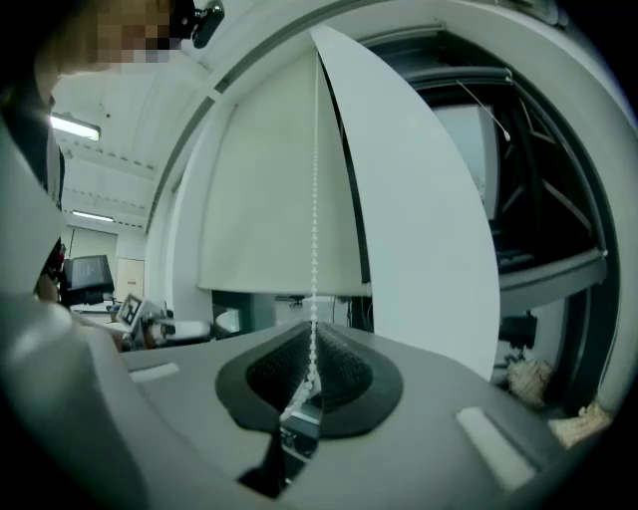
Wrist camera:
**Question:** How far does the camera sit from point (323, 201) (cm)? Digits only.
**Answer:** 30.3

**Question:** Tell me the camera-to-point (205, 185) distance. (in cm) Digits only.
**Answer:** 64.6

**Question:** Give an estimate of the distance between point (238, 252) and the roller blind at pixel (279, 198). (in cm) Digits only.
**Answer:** 19.5

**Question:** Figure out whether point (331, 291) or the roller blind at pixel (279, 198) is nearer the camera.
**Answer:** point (331, 291)

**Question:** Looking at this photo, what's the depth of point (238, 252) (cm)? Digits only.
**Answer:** 40.2

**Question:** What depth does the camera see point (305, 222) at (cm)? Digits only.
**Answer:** 31.3

